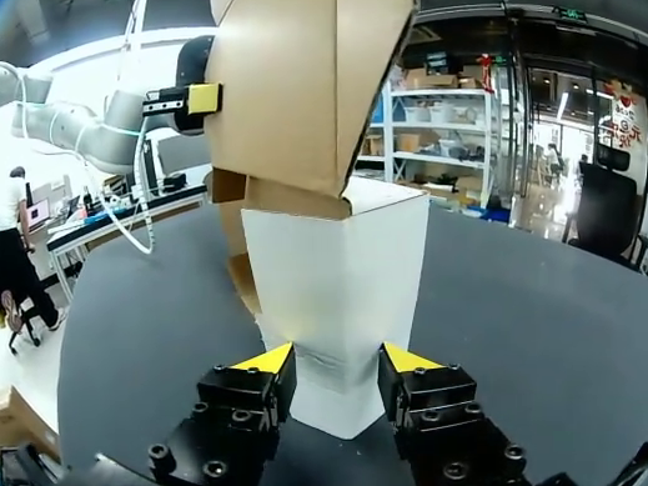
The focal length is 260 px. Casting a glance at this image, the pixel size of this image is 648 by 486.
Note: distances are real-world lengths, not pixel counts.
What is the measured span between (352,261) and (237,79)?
0.127 metres

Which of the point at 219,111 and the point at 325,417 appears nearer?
the point at 325,417

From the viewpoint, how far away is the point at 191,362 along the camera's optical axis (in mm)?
183

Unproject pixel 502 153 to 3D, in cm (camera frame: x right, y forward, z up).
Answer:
(173.6, 204.7, 91.3)

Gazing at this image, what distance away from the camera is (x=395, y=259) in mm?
85

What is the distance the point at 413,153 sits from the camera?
263.0 cm

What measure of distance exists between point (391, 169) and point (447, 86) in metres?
1.171

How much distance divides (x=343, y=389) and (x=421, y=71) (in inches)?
115.32

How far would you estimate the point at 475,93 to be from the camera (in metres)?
1.802

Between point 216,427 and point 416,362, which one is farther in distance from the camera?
point 416,362

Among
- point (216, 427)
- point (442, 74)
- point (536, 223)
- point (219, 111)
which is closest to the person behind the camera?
point (216, 427)

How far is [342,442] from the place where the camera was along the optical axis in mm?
121

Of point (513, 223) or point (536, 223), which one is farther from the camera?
point (536, 223)

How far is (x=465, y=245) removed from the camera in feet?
1.173

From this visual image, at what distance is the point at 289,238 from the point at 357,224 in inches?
0.97

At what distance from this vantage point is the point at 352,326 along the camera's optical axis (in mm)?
85

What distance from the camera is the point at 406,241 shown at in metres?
0.086

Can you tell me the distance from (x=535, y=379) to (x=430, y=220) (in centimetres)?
37.2

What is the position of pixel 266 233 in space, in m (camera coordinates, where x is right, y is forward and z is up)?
(-0.020, 0.091, 0.004)

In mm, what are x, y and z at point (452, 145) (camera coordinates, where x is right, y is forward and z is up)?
(1286, 2314, 1006)

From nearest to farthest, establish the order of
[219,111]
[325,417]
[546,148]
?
[325,417], [219,111], [546,148]

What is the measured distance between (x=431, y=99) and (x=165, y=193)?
260.7 centimetres

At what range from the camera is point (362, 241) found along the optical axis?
75 mm
